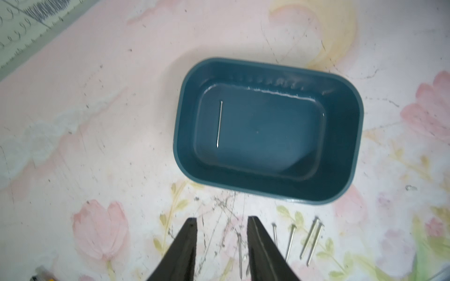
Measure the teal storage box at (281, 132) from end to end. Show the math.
Actual size ≈ 24.4 cm
Endpoints: (176, 116), (359, 145)
Size in pixels = sqrt((359 - 176)^2 + (145 - 116)^2) = 185 px
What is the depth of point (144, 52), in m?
0.288
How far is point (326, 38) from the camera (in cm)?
26.9
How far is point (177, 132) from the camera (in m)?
0.217
